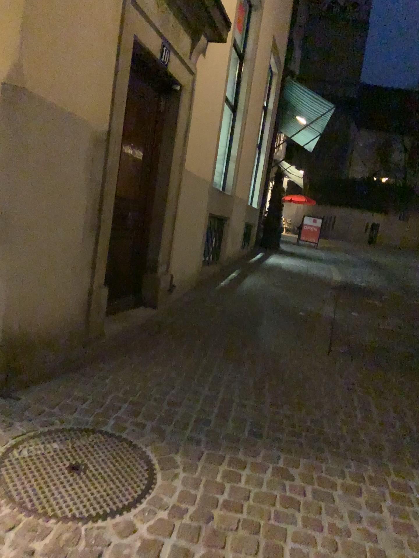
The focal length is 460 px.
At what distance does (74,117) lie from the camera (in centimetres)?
287

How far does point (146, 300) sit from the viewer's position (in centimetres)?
485

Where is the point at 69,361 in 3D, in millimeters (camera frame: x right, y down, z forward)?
(-946, 607, 3156)

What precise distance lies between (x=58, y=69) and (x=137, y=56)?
130 centimetres

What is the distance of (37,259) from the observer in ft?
8.87

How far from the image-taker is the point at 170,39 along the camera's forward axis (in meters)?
4.25

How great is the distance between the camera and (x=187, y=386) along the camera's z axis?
315 centimetres

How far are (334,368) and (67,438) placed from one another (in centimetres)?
231

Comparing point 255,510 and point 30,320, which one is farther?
point 30,320

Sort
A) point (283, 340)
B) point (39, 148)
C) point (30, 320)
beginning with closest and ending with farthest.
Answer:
point (39, 148), point (30, 320), point (283, 340)

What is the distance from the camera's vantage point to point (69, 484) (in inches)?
78.2

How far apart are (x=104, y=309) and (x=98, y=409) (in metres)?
1.62

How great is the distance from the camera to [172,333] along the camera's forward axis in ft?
13.6

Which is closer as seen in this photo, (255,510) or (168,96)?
(255,510)

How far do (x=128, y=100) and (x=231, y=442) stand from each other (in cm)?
284

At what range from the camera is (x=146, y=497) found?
199 centimetres

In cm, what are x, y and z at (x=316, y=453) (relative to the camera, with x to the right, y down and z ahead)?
(58, 97, 250)

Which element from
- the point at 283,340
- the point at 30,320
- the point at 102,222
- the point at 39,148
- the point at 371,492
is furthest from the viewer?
the point at 283,340

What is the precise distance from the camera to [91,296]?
3490mm

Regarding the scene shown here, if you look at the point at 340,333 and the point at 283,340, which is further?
the point at 340,333

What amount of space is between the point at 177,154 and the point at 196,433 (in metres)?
3.19

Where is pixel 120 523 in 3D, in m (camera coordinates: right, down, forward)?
(-0.35, 0.98, 1.81)

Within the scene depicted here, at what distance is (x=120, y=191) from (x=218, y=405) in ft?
6.55
